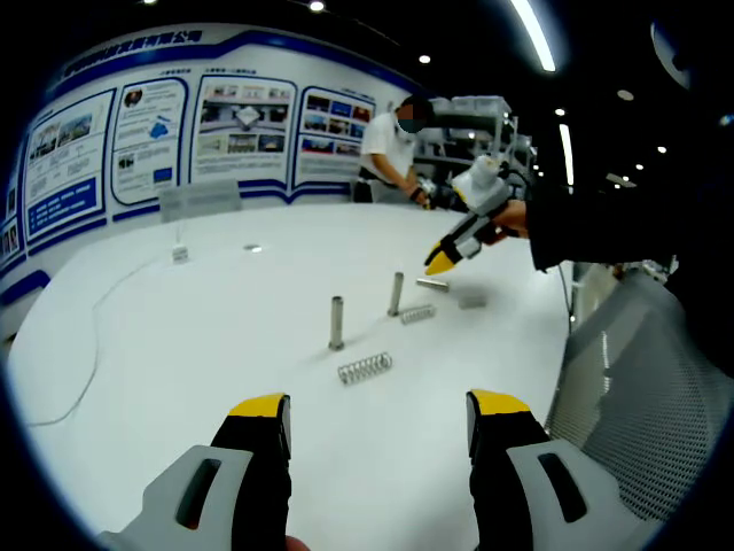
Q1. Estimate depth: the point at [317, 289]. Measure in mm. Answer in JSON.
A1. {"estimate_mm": 364}

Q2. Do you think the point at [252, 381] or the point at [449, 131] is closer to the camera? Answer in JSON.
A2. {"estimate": "point at [252, 381]"}

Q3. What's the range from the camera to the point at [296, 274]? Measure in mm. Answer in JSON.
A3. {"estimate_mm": 404}

